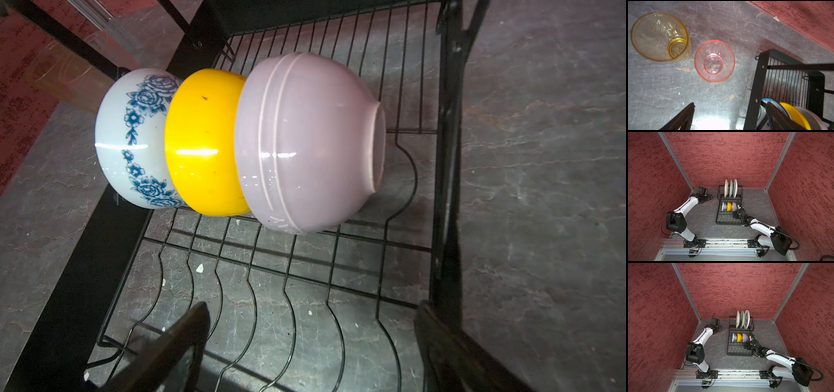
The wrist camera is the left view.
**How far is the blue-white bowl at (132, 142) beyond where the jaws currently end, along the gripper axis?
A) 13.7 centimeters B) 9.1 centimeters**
B

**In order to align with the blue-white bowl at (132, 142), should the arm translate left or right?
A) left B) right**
A

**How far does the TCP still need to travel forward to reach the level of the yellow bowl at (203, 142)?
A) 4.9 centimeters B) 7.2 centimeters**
B

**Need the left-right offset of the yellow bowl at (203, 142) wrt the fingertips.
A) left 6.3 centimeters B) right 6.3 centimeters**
A

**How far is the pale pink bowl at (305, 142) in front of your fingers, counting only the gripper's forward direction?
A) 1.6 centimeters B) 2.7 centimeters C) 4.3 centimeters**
C

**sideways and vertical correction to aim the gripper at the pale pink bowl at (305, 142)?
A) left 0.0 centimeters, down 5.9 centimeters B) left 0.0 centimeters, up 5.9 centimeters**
B

